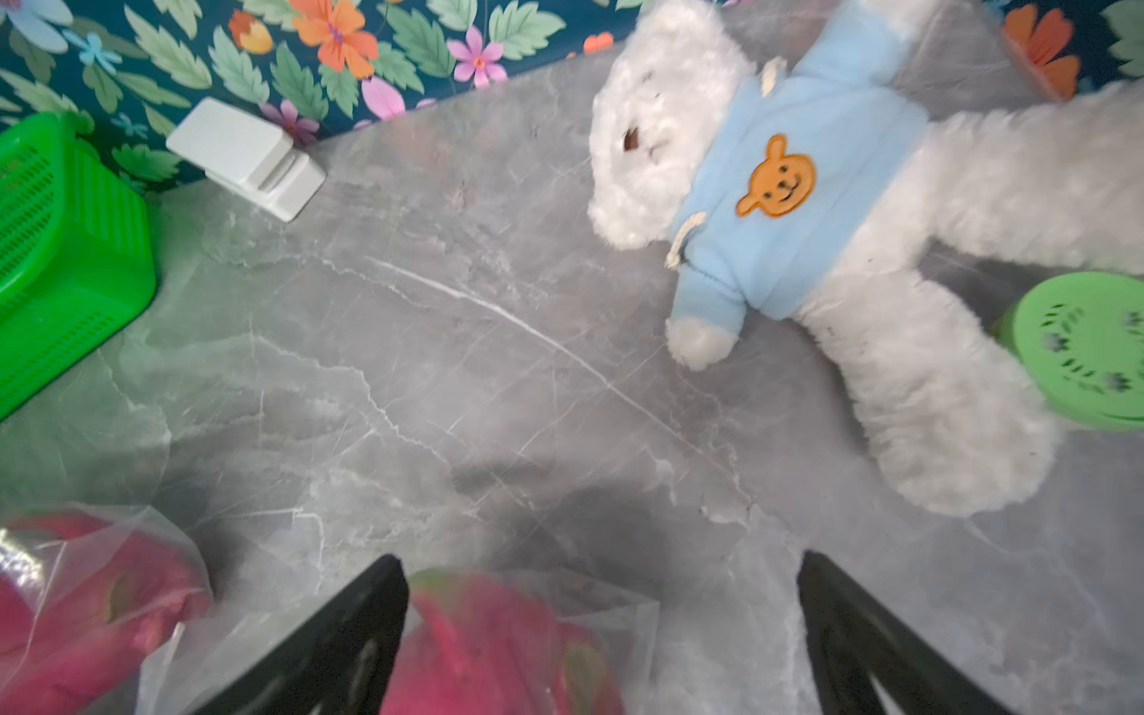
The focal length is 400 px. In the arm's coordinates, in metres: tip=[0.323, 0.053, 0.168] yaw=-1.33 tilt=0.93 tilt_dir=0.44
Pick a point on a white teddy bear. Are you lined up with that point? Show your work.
White teddy bear: pixel (800, 180)
Spot straight below the gripper: (662, 561)
Error right in the image ≈ 0.088 m
Error up in the image ≈ 0.161 m
Image right, in the arm's axes = (cos(yaw), sin(yaw)) = (cos(-1.33), sin(-1.33)) = (0.238, -0.971)
Image up, in the arm's axes = (-sin(yaw), cos(yaw)) = (0.971, 0.238)
Move = error right × image right + error up × image up = 0.088 × (0.238, -0.971) + 0.161 × (0.971, 0.238) = (0.177, -0.047) m
New position = tip + move = (0.323, 0.053) + (0.177, -0.047) = (0.500, 0.006) m
Distance to move = √(0.177² + (-0.047)²) = 0.183 m
Lined up (within 0.02 m)? 0.183 ≥ 0.02, so no
